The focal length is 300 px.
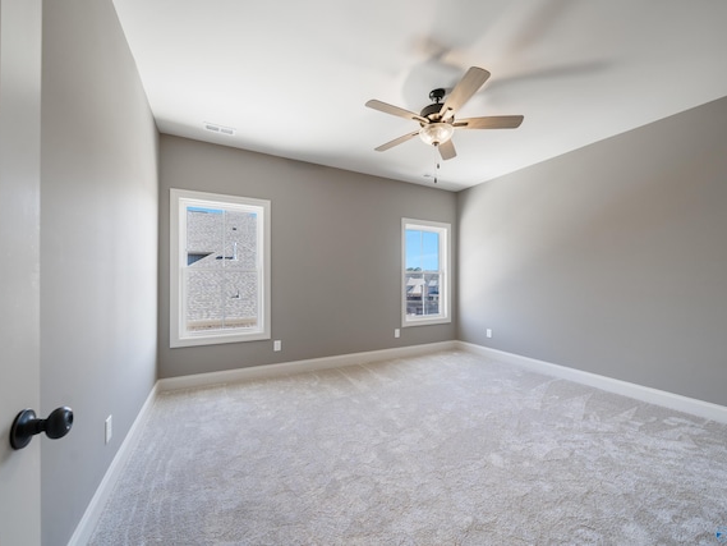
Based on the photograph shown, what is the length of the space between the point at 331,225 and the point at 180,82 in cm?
221

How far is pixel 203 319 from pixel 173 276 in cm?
60

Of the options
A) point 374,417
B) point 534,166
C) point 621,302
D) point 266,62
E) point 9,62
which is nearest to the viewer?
point 9,62

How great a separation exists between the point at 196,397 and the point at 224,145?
109 inches

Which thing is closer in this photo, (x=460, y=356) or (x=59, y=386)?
(x=59, y=386)

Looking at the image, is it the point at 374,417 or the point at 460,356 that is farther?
the point at 460,356

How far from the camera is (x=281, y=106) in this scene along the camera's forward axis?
9.02ft

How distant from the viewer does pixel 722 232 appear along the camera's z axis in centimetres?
262

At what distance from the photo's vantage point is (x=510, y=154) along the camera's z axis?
3.75m

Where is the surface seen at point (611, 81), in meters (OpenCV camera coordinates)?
(1.93, -1.49, 2.39)

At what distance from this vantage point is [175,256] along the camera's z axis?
322cm

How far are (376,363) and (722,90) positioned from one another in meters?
4.28

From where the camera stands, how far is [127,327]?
2084 millimetres

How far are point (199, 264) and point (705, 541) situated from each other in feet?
14.0

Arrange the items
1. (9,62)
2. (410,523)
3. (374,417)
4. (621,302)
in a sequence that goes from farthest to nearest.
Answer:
(621,302), (374,417), (410,523), (9,62)

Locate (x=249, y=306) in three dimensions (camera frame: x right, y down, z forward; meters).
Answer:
(-1.42, 0.41, 3.73)

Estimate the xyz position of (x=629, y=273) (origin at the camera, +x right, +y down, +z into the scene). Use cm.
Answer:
(276, 0, 319)

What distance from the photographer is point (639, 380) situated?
3.09 meters

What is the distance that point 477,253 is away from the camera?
16.1ft

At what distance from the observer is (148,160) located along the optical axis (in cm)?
270

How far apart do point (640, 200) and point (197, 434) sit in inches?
181

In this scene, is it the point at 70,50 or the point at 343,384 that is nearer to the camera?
the point at 70,50

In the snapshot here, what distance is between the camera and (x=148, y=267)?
273 centimetres
